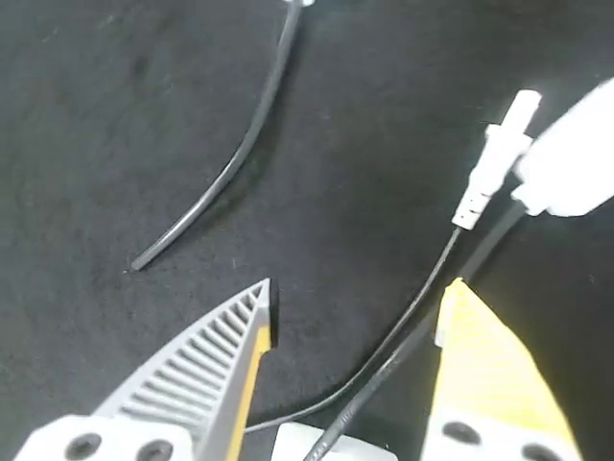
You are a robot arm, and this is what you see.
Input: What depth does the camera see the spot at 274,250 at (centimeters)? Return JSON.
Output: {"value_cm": 18}
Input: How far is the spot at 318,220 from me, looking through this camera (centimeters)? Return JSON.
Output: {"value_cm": 18}
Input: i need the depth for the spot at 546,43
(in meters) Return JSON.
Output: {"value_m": 0.17}
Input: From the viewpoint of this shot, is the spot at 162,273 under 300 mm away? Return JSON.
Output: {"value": true}
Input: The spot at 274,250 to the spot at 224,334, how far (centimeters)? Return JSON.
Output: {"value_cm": 7}
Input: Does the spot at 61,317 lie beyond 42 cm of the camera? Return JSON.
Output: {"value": false}
